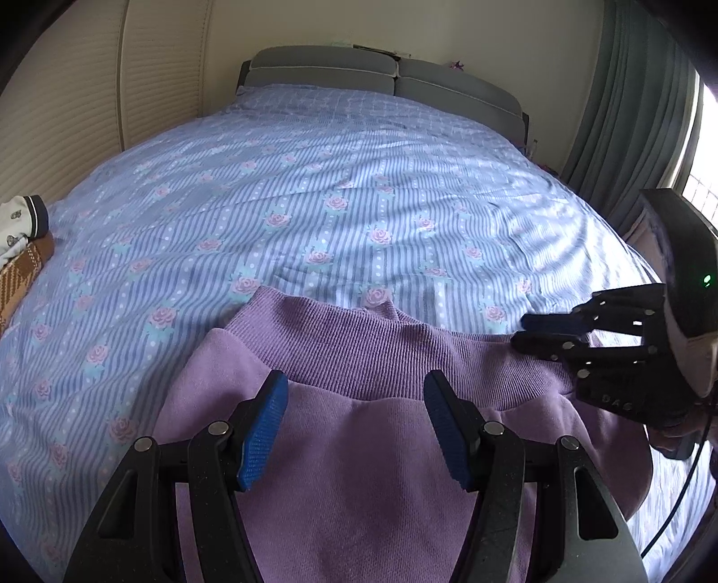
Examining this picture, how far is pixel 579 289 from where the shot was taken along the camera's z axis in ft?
0.89

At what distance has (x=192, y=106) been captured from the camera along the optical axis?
4.331ft

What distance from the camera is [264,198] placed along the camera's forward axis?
0.902 ft

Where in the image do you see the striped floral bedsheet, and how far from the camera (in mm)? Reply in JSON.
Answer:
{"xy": [313, 201], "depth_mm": 282}

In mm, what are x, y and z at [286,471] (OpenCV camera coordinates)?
(-32, 78, 109)

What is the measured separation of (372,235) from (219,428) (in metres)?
0.22

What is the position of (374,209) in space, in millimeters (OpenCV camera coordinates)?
(21, -106, 291)

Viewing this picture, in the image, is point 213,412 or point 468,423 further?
point 213,412

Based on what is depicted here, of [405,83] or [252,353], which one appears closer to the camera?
[252,353]

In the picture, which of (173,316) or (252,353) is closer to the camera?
(252,353)

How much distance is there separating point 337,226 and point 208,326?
15.0 centimetres

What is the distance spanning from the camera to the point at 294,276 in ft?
0.69

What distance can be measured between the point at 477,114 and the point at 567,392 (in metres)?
1.70

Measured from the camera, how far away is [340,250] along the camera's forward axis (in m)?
0.24

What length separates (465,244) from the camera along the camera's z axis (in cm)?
28.1

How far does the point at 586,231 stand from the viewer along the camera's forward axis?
46.2 centimetres

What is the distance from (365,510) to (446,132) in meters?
1.20

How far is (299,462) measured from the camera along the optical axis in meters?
0.11
